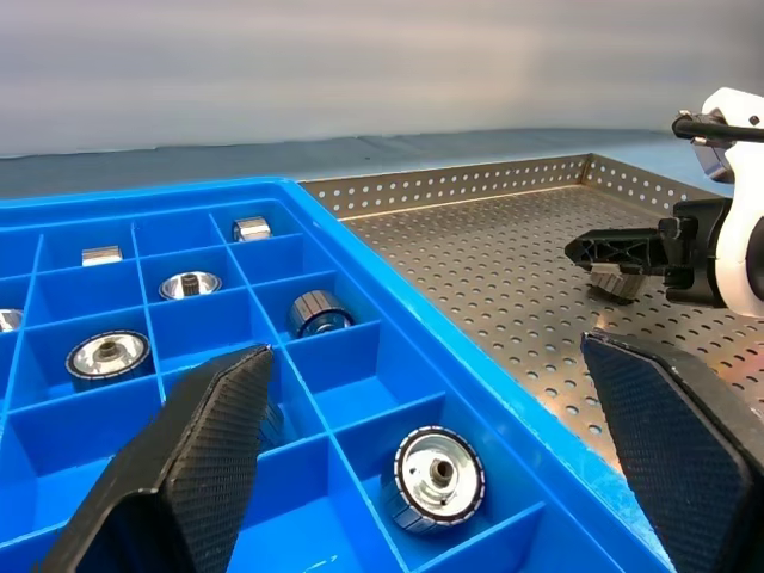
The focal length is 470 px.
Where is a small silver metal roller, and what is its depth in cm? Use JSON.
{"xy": [433, 482], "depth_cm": 16.8}
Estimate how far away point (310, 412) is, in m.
0.181
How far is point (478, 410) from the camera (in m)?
0.175
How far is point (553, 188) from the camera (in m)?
0.575
